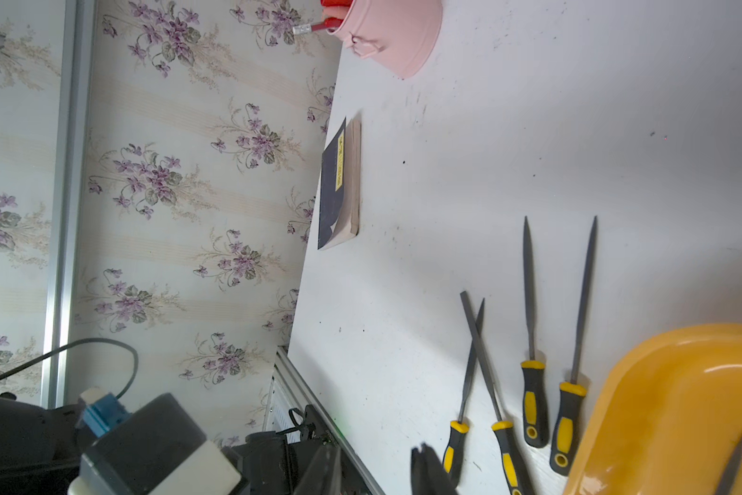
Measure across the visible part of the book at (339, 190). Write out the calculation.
Real size: about 19.4 cm
Opposite edges: (337, 243), (343, 120)
Apparent size = sqrt((343 - 337)^2 + (243 - 120)^2) = 123 px
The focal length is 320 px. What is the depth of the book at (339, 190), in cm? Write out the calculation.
Depth = focal length * real size / apparent size = 320 * 19.4 / 123 = 50.5 cm
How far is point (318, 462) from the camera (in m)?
0.086
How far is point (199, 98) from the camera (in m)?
0.575
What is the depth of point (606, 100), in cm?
23.8
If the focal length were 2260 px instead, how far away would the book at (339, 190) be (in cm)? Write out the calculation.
Depth = focal length * real size / apparent size = 2260 * 19.4 / 123 = 356.5 cm
